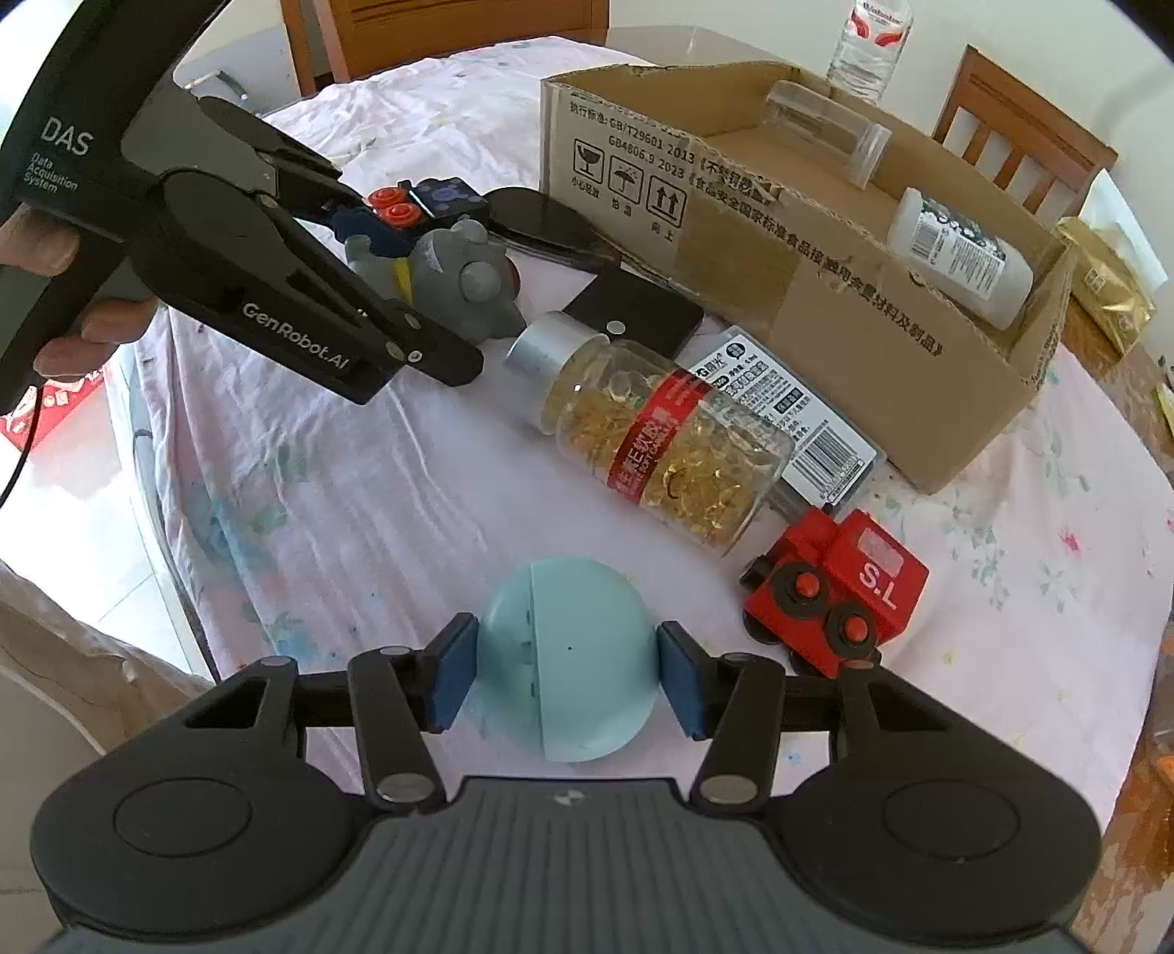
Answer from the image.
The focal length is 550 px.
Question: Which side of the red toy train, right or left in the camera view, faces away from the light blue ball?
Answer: right

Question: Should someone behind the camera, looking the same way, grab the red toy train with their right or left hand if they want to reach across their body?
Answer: left

